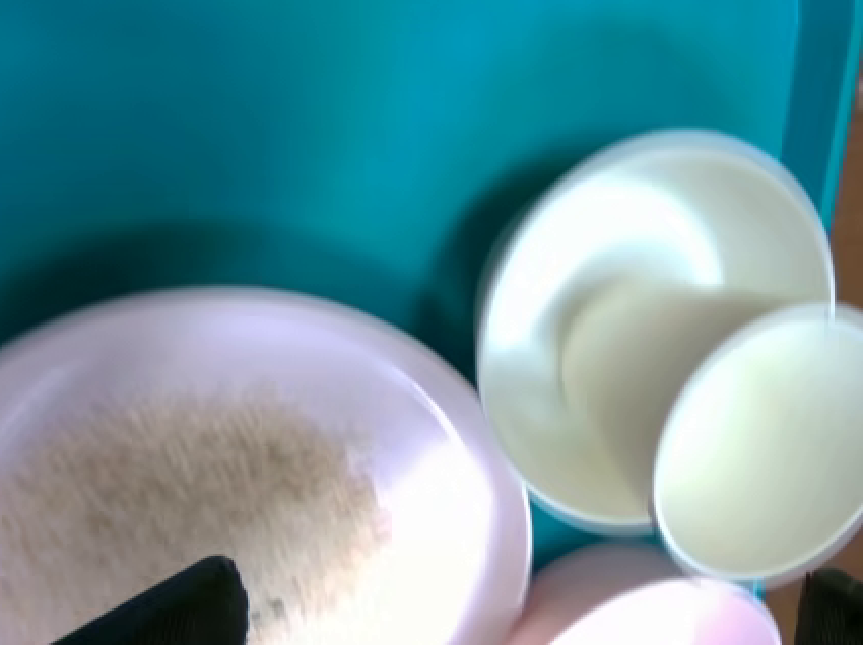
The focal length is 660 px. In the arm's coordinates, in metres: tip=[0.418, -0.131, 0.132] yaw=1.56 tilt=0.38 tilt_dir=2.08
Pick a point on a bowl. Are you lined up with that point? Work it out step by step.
Bowl: pixel (681, 216)
Where the gripper would land: (396, 369)
Offset right in the image: about 0.095 m
Offset up in the image: about 0.046 m
Image right, in the arm's axes = (cos(yaw), sin(yaw)) = (cos(1.56), sin(1.56)) = (0.011, 1.000)
Image up, in the arm's axes = (-sin(yaw), cos(yaw)) = (-1.000, 0.011)
Move = offset right * image right + offset up * image up = 0.095 * (0.011, 1.000) + 0.046 * (-1.000, 0.011) = (-0.045, 0.096) m
Goal = tip + move = (0.418, -0.131) + (-0.045, 0.096) = (0.373, -0.035) m
Distance to move = sqrt((-0.045)^2 + 0.096^2) = 0.106 m
Lined up (within 0.02 m)? 0.106 >= 0.02, so no
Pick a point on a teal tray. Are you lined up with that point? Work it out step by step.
Teal tray: pixel (141, 140)
Where the gripper would land: (396, 369)
Offset right in the image: about -0.065 m
Offset up in the image: about 0.066 m
Image right, in the arm's axes = (cos(yaw), sin(yaw)) = (cos(1.56), sin(1.56)) = (0.011, 1.000)
Image up, in the arm's axes = (-sin(yaw), cos(yaw)) = (-1.000, 0.011)
Move = offset right * image right + offset up * image up = -0.065 * (0.011, 1.000) + 0.066 * (-1.000, 0.011) = (-0.067, -0.064) m
Goal = tip + move = (0.418, -0.131) + (-0.067, -0.064) = (0.351, -0.195) m
Distance to move = sqrt((-0.067)^2 + (-0.064)^2) = 0.093 m
Lined up (within 0.02 m)? 0.093 >= 0.02, so no
